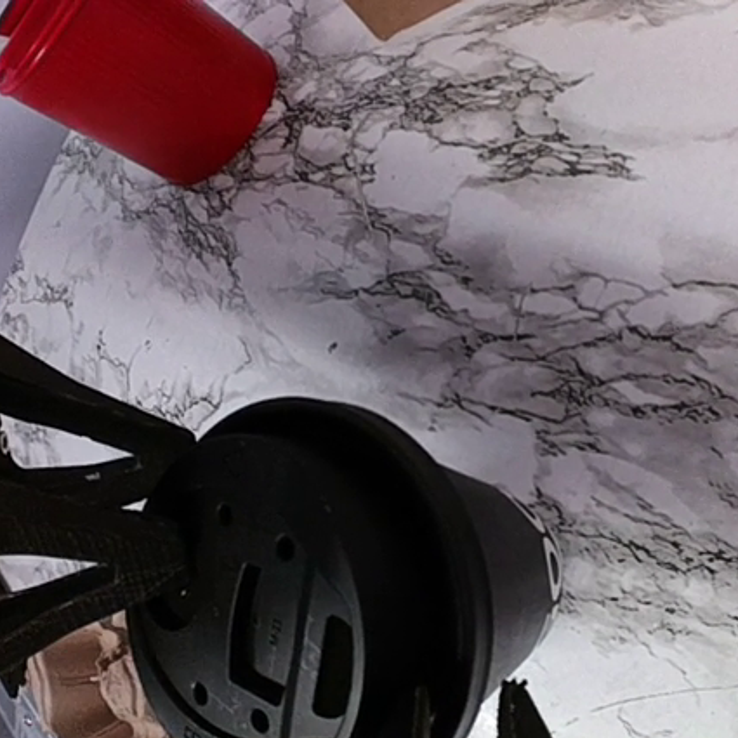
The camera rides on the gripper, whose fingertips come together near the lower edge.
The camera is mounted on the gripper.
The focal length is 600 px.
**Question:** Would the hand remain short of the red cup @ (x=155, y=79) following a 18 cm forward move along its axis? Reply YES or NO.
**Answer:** YES

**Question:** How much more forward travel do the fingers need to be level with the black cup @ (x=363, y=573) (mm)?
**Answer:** That'd be 11 mm.

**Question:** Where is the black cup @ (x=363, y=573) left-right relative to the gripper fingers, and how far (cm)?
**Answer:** Just about 1.6 cm left.

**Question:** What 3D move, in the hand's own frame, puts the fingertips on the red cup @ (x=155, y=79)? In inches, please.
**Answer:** Go 6.2 in left, 5.2 in up and 9.5 in forward.

